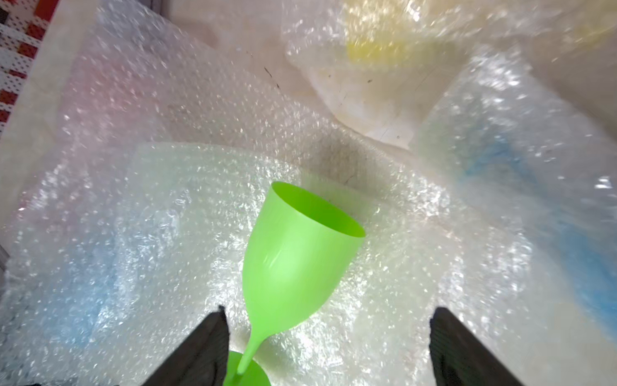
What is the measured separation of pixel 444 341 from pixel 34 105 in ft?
1.98

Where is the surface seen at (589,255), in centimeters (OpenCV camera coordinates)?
(15.8, 3.2, 14.9)

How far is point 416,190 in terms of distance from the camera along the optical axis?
9.59 inches

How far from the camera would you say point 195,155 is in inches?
12.59

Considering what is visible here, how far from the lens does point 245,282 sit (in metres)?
0.22

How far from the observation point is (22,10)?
17.14 inches

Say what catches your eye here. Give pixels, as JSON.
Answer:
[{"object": "glass", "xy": [298, 260]}]

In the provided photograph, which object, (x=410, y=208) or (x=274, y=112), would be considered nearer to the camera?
(x=410, y=208)

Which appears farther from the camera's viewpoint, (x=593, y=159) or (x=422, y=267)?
(x=422, y=267)

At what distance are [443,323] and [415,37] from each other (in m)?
0.17

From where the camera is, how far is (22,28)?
1.458 ft

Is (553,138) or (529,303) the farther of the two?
(529,303)

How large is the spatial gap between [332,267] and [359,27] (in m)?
0.16

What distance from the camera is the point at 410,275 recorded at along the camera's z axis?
0.777 ft

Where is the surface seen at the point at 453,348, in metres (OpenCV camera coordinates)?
(0.041, 0.040, 0.079)

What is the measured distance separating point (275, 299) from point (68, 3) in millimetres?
523

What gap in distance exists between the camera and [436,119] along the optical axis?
176 millimetres

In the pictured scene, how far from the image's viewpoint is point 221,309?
0.28m
